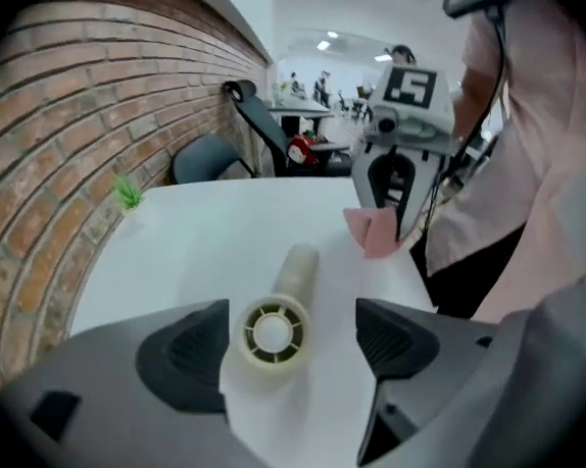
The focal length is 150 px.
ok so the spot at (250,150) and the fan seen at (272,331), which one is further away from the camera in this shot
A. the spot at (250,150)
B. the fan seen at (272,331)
A
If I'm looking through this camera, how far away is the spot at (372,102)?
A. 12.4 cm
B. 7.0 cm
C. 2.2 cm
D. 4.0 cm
A
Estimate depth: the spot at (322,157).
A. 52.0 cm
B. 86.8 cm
B
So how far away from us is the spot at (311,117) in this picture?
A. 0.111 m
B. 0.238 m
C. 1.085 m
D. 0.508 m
C
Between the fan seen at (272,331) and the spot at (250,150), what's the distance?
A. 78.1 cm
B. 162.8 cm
B
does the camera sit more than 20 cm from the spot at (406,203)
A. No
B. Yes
A
